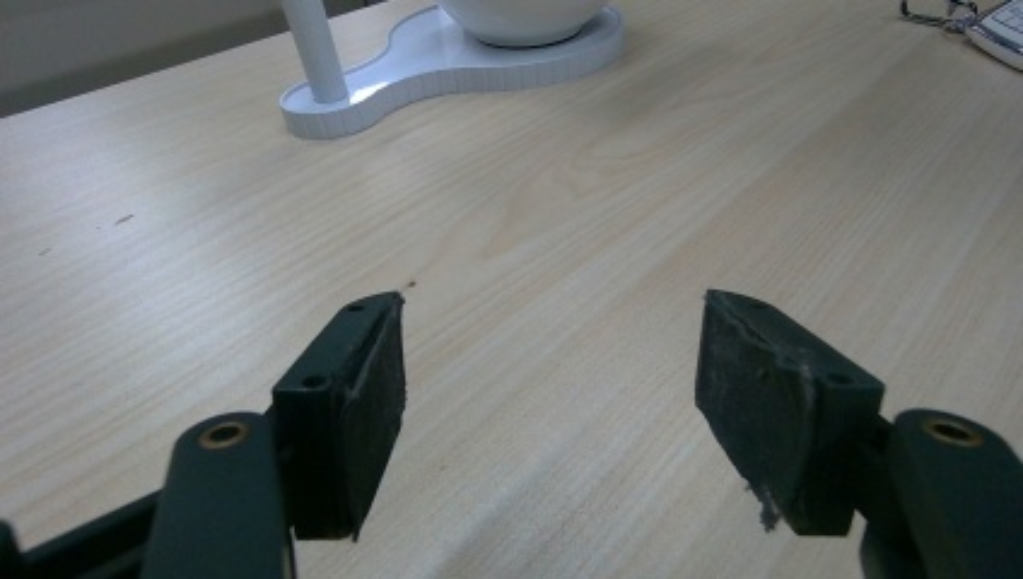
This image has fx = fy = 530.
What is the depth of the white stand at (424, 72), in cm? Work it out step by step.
Real size ≈ 16.1 cm
Opposite edges: (305, 69), (580, 76)
Size in pixels = √((580 - 305)² + (76 - 69)²) = 275 px
Depth = focal length × real size / size in pixels = 530 × 16.1 / 275 = 31.0 cm
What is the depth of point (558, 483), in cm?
13.7
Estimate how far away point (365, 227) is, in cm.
22.5
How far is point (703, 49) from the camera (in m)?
0.349
